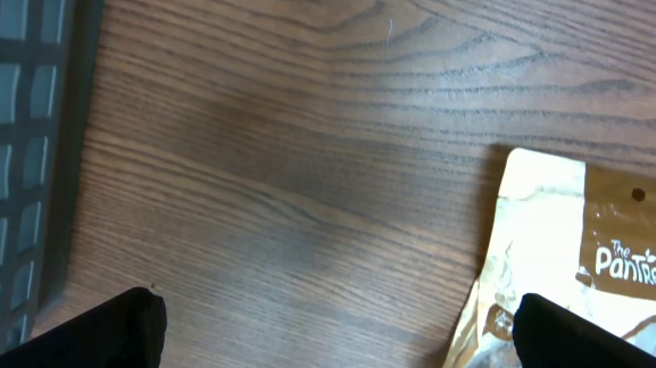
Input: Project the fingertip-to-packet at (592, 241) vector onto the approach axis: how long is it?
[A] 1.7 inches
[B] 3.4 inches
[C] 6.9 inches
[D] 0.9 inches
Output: B
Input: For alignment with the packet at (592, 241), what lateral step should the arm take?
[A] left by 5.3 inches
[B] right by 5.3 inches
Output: B
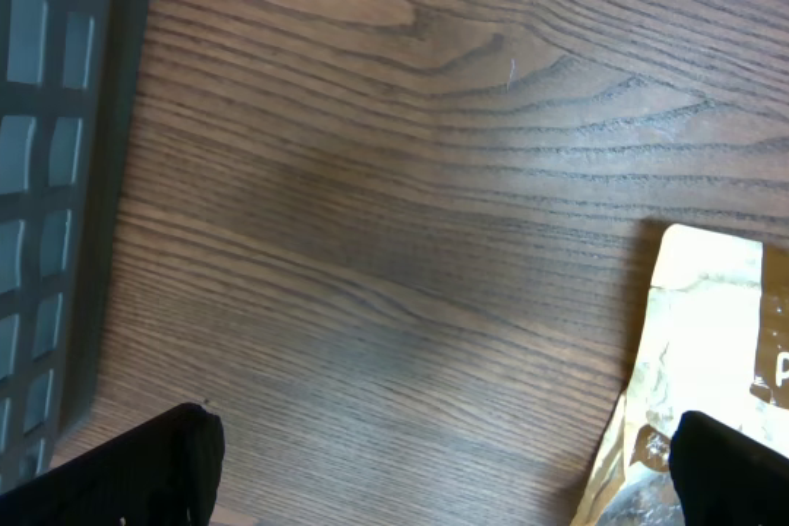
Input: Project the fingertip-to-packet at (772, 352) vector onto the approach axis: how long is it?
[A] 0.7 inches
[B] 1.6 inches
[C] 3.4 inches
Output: C
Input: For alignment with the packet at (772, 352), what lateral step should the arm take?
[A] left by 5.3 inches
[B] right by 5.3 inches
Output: B
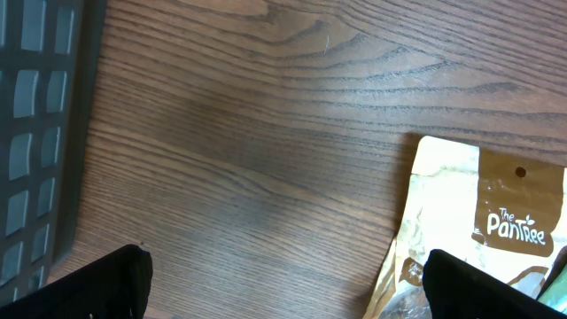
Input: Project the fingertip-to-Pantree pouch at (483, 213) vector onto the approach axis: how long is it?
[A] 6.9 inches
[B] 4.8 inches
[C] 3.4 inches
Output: C
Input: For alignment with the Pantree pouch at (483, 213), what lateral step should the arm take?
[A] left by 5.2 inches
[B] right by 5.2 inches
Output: B
